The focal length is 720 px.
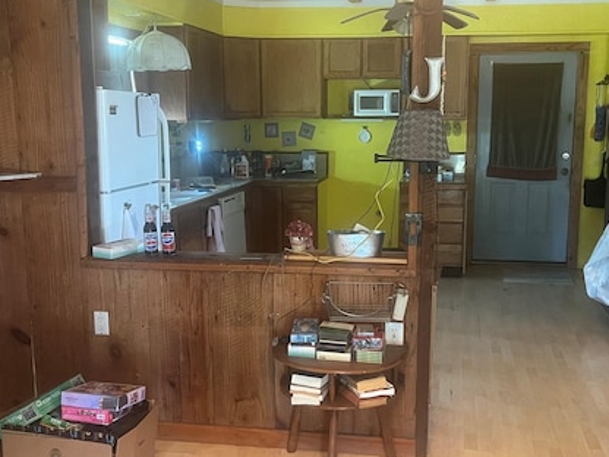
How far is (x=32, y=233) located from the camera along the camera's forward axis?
3.18 m

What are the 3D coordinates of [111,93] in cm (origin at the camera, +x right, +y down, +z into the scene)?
(-85, -60, 325)

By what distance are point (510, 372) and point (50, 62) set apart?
2.82 metres

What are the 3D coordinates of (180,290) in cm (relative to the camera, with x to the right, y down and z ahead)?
(-52, 27, 308)

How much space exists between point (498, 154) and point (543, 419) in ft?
11.6

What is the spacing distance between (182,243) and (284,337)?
5.45ft

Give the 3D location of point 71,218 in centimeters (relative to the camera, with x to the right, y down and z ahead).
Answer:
(-100, -4, 313)

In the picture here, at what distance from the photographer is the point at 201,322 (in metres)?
3.08

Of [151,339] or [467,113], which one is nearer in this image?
[151,339]

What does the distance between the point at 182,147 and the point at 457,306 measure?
95.9 inches

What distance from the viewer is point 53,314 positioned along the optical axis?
320 cm

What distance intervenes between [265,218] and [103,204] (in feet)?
10.0

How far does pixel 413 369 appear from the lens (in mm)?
2938

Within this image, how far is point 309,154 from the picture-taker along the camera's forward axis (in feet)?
21.4

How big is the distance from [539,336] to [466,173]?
7.17ft

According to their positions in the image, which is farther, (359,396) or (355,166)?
(355,166)

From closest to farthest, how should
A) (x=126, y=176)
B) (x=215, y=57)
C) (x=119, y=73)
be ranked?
(x=126, y=176) → (x=119, y=73) → (x=215, y=57)

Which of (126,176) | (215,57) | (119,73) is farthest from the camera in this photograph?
(215,57)

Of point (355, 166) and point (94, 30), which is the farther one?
point (355, 166)

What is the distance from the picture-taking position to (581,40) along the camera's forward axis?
19.7ft

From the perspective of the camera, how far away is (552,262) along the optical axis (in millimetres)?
6454

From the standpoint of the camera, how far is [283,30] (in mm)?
6420

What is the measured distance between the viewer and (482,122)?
252 inches
